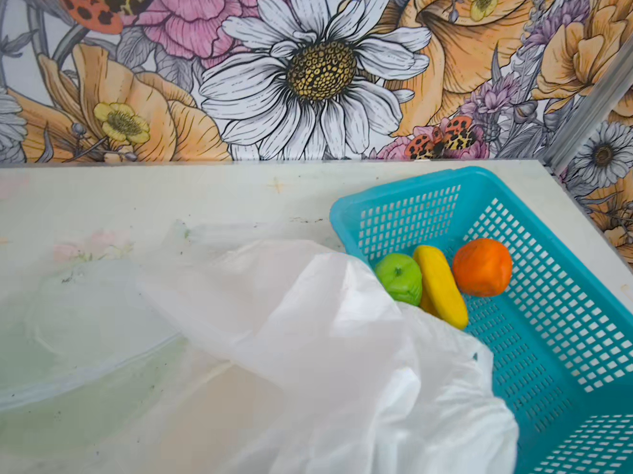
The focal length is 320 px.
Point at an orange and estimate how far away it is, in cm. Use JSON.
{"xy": [482, 266], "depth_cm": 41.7}
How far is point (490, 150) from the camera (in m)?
0.705
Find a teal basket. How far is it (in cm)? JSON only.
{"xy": [600, 395], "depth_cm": 39.2}
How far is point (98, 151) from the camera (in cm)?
47.6
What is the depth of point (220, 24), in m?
0.400
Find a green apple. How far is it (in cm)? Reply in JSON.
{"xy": [399, 273], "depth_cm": 37.2}
